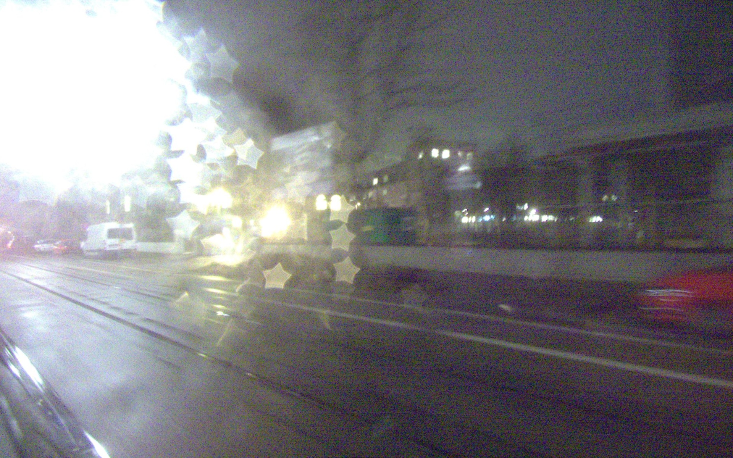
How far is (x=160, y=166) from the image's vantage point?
71629 millimetres

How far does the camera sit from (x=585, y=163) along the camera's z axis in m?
17.1

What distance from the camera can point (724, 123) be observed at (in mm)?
13665

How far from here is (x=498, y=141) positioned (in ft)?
28.3

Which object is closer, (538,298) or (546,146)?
(538,298)

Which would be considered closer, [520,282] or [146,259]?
[520,282]

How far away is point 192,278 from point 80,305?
6.40 meters

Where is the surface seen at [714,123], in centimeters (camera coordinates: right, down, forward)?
(1284, -369, 1382)

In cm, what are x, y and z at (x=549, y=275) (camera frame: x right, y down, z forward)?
(578, 142, 1168)

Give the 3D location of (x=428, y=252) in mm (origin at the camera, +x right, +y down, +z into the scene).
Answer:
(2576, 901, 14504)

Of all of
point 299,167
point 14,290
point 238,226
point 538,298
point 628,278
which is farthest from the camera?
point 238,226

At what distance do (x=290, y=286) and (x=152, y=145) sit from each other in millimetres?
71951

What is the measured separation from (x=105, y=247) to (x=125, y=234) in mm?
1417

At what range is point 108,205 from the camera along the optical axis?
5855 cm

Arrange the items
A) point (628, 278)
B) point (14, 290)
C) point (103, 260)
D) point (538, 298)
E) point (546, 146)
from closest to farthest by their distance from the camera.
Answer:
point (538, 298) < point (628, 278) < point (14, 290) < point (546, 146) < point (103, 260)

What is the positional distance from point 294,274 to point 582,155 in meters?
12.7

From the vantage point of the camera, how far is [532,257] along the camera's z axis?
12.0 meters

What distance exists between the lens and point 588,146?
54.9 ft

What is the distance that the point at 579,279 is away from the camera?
36.4ft

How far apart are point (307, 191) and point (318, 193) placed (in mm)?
764

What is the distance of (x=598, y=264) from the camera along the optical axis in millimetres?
10809

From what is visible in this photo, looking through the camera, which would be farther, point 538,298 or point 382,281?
point 382,281

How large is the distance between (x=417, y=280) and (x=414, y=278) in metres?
0.22
